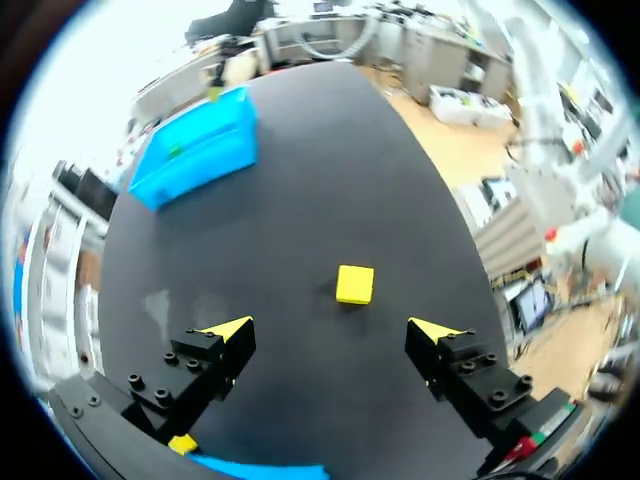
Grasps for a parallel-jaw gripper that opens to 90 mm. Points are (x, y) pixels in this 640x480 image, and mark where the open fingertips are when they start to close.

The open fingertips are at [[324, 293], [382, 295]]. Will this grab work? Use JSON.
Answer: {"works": true}

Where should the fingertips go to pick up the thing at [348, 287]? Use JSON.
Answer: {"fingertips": [[327, 285], [380, 290]]}

